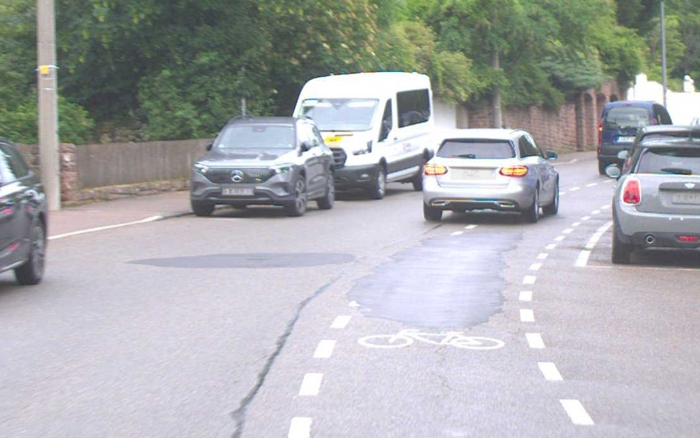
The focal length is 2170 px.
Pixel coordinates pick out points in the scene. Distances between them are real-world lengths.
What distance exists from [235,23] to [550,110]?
24.7 m

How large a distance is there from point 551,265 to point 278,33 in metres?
24.6

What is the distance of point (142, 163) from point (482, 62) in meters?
28.9

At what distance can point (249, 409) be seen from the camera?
1258cm

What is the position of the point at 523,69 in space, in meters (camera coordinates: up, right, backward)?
(5.16, 6.02, -75.82)

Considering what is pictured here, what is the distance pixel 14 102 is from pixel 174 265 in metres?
22.4

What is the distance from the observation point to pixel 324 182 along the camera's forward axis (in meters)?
36.8

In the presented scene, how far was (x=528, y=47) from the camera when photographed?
236 ft

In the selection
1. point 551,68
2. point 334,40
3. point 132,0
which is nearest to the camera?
point 132,0

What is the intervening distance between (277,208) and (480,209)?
4206mm

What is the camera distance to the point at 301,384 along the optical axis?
1386cm

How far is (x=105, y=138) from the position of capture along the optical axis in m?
47.9

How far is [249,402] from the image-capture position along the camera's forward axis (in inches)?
507

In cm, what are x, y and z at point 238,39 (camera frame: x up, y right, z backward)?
(396, -248, -4832)

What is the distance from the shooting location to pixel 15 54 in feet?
175

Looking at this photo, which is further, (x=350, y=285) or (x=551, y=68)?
(x=551, y=68)

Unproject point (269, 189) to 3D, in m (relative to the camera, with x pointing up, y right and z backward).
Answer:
(0.48, -1.32, -35.68)

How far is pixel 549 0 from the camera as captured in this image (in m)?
74.4

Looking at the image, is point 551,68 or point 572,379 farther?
point 551,68

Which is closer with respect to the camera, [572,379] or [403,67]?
[572,379]

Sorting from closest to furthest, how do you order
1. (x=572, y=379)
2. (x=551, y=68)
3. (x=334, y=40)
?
(x=572, y=379) → (x=334, y=40) → (x=551, y=68)

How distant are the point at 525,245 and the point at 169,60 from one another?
63.0ft

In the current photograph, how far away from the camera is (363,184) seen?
42.3 metres
